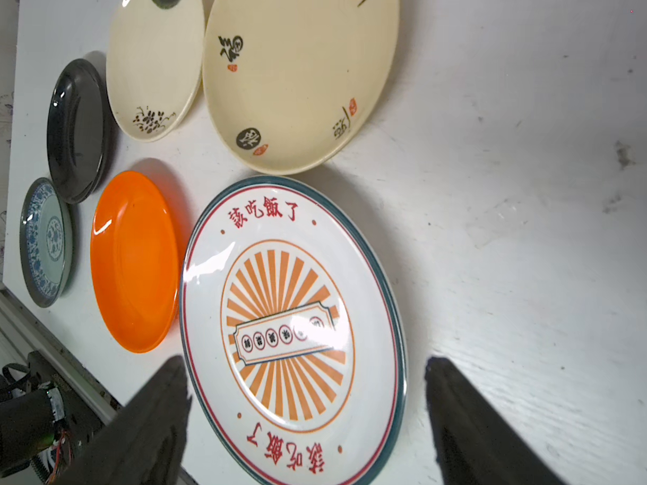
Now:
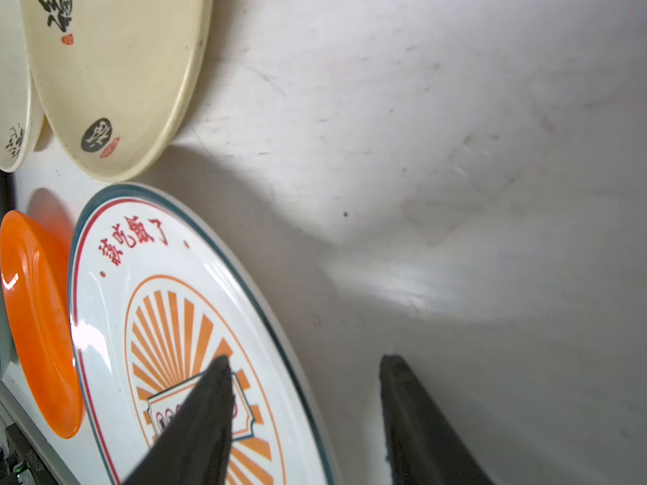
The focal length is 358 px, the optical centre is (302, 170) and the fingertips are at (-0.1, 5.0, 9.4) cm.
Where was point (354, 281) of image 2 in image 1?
[426, 261]
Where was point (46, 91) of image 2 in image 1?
[212, 98]
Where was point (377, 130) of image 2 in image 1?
[458, 185]
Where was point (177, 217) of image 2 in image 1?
[319, 204]
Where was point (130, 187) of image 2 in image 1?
[283, 179]
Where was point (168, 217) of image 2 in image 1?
[309, 203]
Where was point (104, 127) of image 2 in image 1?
[254, 134]
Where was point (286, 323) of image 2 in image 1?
[389, 277]
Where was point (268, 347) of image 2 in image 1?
[370, 292]
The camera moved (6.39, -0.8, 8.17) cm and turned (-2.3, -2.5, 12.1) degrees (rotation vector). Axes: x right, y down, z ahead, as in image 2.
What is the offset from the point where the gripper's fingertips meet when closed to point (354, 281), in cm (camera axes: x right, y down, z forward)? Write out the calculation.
In image 1: (426, 261)
Lens distortion: small
With the camera's turn undone = (426, 261) rotated by (2.3, 2.5, -12.1) degrees = (458, 218)
Parallax in x = 458 - 354 = 104 px
Pixels from centre = 458 - 302 = 156 px
Depth = (focal length × move right - pixels from centre × move ahead) / parallax = (358 × 6.39 - 156 × 8.17) / 104 = (2287.62 - 1274.52) / 104 = 1013.1 / 104 = 9.7 cm
Right of the camera ≈ 1.4 cm
Down from the camera ≈ 2.8 cm
Offset = (right, down, depth) - fingertips = (1.4, 2.8, 9.7) - (-0.1, 5.0, 9.4) = (1.5, -2.2, 0.3) cm
Would closing now pinch that exact spot? maybe
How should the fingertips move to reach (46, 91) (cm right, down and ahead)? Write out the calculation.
In image 1: (212, 98)
Lens distortion: small
With the camera's turn undone = (212, 98) rotated by (2.3, 2.5, -12.1) degrees = (213, 103)
Parallax in x = 213 - 46 = 167 px
Pixels from centre = 213 - 302 = -89 px
Depth = (focal length × move right - pixels from centre × move ahead) / parallax = (358 × 6.39 - (-89) × 8.17) / 167 = (2287.62 - (-727.13)) / 167 = 3014.75 / 167 = 18.1 cm
Right of the camera ≈ -13.0 cm
Down from the camera ≈ -3.8 cm
Offset = (right, down, depth) - fingertips = (-13.0, -3.8, 18.1) - (-0.1, 5.0, 9.4) = (-12.9, -8.8, 8.7) cm
Would closing now pinch that exact spot? no
